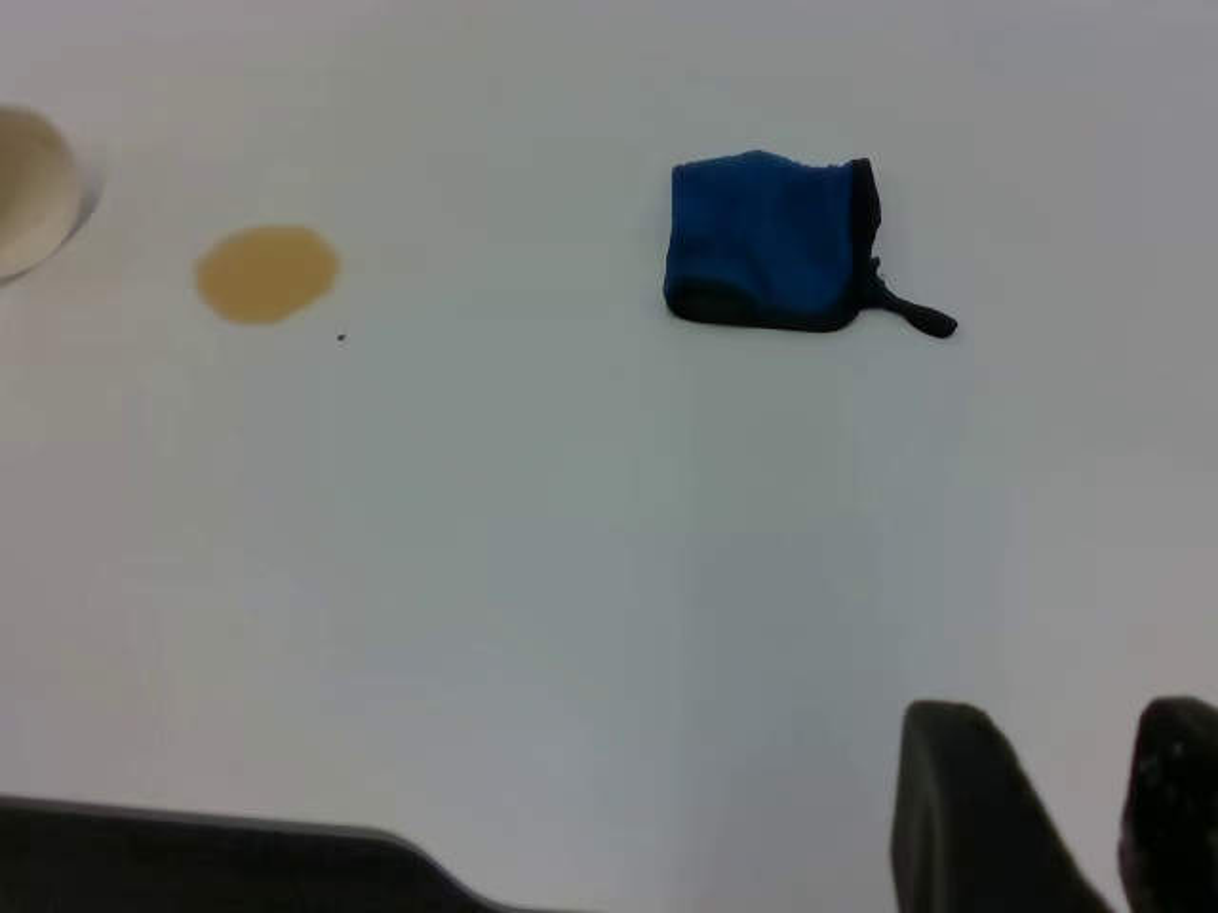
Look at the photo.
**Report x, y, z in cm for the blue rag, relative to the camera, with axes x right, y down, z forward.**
(9.2, -12.4, 61.6)

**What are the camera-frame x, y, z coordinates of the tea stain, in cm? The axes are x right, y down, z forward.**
(-17.8, -10.2, 62.0)

